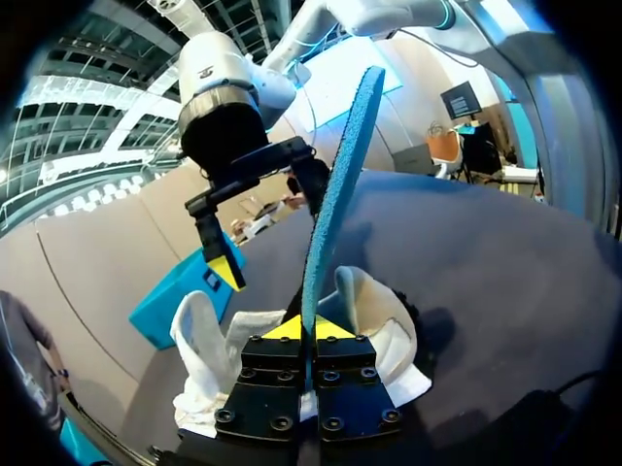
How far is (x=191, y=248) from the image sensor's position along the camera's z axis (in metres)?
2.266

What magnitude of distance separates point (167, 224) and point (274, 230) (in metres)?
1.919

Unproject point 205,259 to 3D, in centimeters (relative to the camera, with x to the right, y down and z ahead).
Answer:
(-9.3, 2.0, 16.8)

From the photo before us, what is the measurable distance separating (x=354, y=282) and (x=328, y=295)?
0.644 ft

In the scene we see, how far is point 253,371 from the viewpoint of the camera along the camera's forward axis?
6.6cm

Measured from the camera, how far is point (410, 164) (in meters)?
1.300

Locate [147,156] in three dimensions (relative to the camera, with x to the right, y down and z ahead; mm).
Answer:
(-5274, -2647, 4755)

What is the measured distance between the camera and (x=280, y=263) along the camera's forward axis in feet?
1.769

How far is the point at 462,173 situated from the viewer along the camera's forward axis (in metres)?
1.566

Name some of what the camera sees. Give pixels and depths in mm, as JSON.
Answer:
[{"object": "insole", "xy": [343, 174], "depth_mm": 75}]

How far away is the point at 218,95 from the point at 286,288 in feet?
1.174

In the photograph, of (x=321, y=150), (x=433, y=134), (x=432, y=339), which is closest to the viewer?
(x=432, y=339)

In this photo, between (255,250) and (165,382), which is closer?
(165,382)

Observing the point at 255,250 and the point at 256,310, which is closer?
the point at 256,310

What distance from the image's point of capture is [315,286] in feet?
0.299

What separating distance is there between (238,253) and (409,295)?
2.054 ft

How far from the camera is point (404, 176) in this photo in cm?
59.9

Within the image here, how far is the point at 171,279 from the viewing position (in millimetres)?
664
